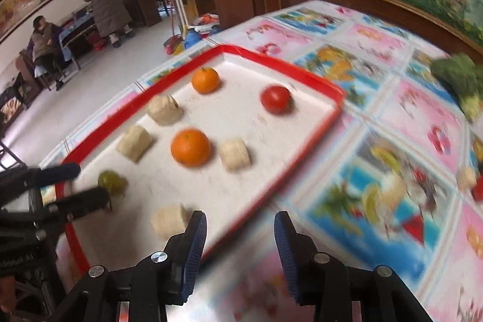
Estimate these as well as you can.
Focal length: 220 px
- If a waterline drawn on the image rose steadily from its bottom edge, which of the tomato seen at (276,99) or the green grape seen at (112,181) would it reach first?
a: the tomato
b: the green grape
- b
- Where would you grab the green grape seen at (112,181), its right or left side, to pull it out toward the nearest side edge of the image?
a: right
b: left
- b
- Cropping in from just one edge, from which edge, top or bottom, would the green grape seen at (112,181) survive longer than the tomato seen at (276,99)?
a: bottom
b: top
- b
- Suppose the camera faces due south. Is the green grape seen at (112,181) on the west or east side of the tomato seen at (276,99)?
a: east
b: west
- a
